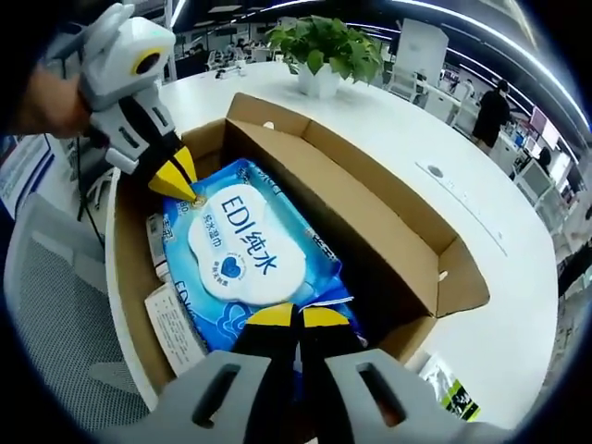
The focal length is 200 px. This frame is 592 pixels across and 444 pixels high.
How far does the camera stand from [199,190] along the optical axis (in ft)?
0.56

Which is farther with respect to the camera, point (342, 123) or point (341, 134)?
point (342, 123)

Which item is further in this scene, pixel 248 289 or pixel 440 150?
pixel 440 150

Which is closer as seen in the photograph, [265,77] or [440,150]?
[440,150]

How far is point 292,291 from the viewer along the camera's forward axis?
0.388 feet

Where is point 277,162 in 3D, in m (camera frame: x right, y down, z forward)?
(-0.017, -0.049, 0.163)

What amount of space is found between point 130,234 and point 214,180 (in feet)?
0.33

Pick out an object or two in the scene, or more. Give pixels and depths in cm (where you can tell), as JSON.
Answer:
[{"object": "small white carton", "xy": [176, 319], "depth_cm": 9.7}, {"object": "grey mesh chair", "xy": [46, 305]}, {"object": "open cardboard shoe box", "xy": [125, 277]}, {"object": "potted plant", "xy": [324, 42]}, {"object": "table", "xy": [514, 294]}]

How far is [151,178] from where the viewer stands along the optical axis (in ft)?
0.42

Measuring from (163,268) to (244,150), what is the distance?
0.15 m

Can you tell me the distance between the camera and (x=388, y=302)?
112mm

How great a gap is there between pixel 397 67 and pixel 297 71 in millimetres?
2951

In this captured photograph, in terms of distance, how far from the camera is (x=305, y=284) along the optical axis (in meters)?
0.12

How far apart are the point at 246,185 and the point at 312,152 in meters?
0.13

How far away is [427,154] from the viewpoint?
38.6cm

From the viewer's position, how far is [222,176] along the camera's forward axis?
7.00 inches

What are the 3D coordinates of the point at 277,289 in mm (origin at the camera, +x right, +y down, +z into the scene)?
(-13, 46, 119)

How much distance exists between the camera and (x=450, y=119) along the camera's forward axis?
6.114 ft
